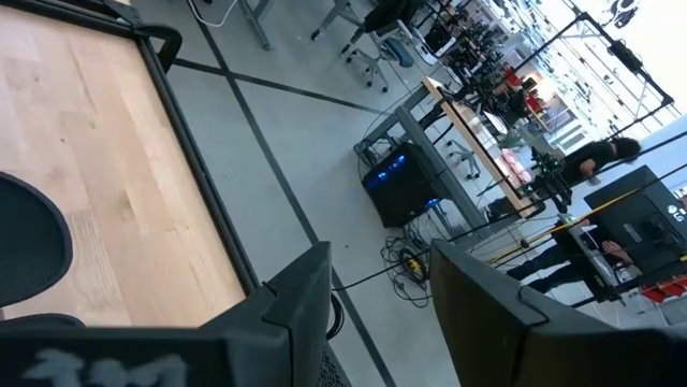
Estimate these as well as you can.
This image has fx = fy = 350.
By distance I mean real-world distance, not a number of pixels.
point (297, 102) / point (77, 190) distance - 2.45 m
front-most of point (77, 190), point (297, 102) - point (77, 190)
camera proximity point (281, 152) vs point (318, 130) - point (281, 152)
